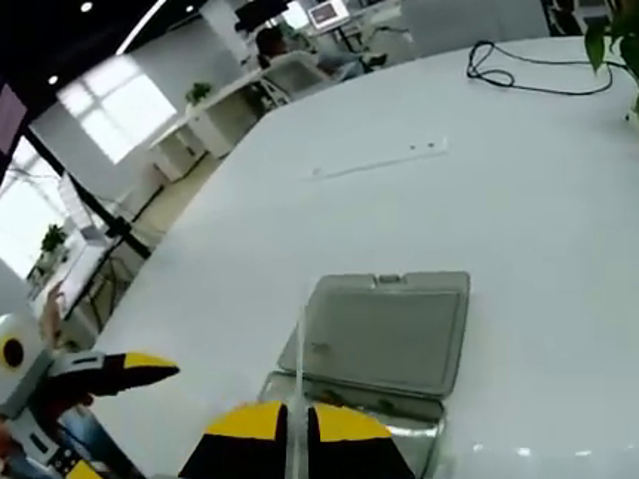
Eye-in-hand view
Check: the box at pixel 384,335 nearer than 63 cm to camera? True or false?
True

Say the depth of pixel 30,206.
Approximately 306.0 cm

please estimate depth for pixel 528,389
Approximately 18.6 cm

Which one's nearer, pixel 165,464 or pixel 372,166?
Pixel 165,464

